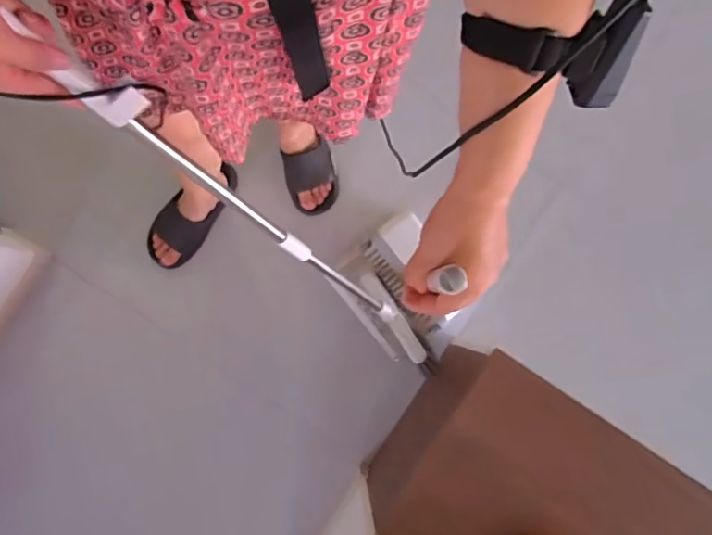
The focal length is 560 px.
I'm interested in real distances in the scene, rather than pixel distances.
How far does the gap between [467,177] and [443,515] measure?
0.76m

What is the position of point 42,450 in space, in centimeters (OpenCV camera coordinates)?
(-93.7, 54.5, 160.8)

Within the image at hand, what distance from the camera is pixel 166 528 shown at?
1.80 m

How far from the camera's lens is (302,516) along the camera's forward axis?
1346 millimetres

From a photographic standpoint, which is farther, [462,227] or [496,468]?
[496,468]

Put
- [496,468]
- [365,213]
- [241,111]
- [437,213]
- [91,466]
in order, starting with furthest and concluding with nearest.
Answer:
[91,466], [365,213], [496,468], [241,111], [437,213]

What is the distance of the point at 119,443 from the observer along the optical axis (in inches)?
69.20

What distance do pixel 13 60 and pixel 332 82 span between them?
284 millimetres

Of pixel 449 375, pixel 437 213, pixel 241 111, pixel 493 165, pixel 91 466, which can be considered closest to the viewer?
pixel 493 165

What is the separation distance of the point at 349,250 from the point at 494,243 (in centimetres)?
82.8

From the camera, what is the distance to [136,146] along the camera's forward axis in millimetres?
1643

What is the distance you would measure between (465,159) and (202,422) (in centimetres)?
170.3

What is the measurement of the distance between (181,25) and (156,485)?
1742 mm

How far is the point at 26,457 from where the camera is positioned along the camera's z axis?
5.167ft

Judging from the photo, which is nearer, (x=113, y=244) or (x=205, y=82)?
(x=205, y=82)

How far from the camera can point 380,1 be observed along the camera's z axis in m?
0.47

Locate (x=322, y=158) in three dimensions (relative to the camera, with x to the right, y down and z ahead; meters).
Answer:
(-0.079, -0.254, 1.328)

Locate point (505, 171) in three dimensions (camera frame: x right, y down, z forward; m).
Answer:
(0.107, -0.068, 0.409)

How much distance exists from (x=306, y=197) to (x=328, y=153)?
0.379ft

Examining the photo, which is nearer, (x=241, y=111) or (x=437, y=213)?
(x=437, y=213)

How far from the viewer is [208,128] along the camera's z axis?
1.944 ft

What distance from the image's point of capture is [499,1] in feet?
1.20

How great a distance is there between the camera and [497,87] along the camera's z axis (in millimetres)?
392
